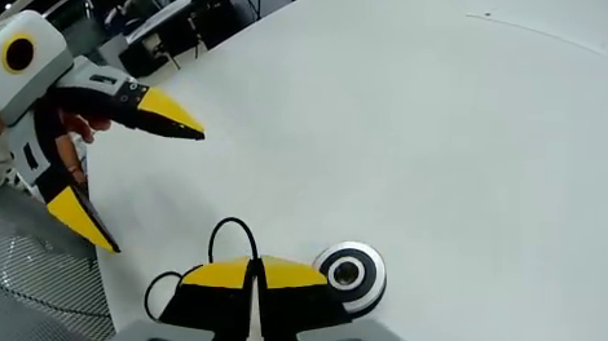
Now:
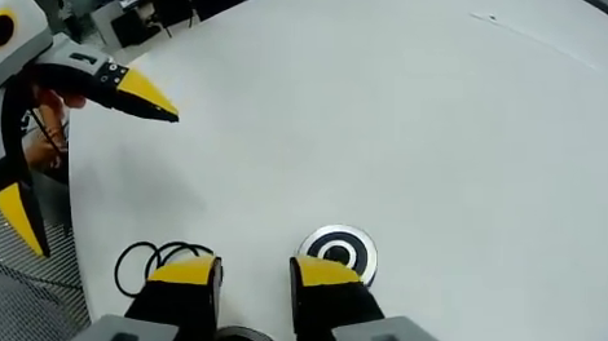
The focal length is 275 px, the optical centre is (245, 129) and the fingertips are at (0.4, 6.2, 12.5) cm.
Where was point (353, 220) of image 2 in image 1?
[362, 235]
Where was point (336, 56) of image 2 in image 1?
[339, 74]
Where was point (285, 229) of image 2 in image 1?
[300, 248]
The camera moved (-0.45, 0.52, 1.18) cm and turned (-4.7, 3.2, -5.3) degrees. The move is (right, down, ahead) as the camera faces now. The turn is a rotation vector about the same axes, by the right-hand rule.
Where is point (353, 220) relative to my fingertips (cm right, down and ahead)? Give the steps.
Same point in image 1: (362, 235)
Lens distortion: too large to triangulate
Estimated depth ~ 15.1 cm
Right of the camera ~ 6.6 cm
Down from the camera ~ 5.5 cm
Offset = (right, down, depth) - fingertips = (6.6, 5.5, 15.1) - (0.4, 6.2, 12.5) = (6.2, -0.7, 2.6) cm
Between the fingers? no
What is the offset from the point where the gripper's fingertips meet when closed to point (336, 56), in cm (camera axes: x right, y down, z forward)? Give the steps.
Same point in image 1: (339, 74)
Lens distortion: small
Corrected for the turn = (339, 74) rotated by (4.7, -3.2, 5.3) degrees = (329, 60)
Shift in x = 329 - 336 = -7 px, too small to triangulate
Estimated depth ~ 29.4 cm
Right of the camera ~ 10.5 cm
Down from the camera ~ -8.4 cm
Offset = (right, down, depth) - fingertips = (10.5, -8.4, 29.4) - (0.4, 6.2, 12.5) = (10.1, -14.6, 16.9) cm
Between the fingers? no
